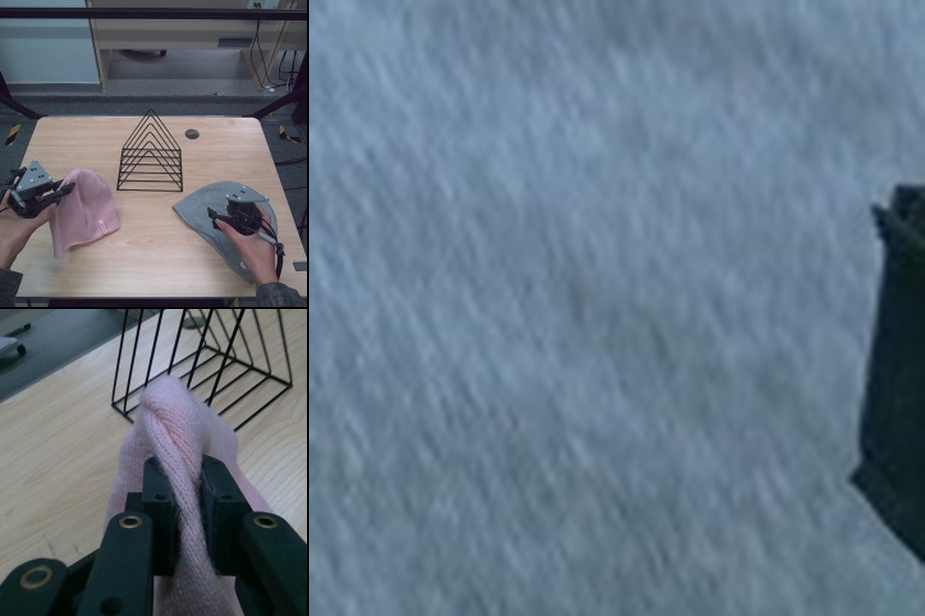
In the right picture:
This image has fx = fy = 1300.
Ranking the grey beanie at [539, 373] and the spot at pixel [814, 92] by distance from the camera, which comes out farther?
spot at pixel [814, 92]

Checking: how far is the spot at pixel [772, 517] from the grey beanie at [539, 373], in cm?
3.3

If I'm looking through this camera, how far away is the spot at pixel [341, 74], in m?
0.182

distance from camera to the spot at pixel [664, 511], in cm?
16.2

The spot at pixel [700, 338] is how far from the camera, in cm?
17.3

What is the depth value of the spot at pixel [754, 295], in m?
0.178

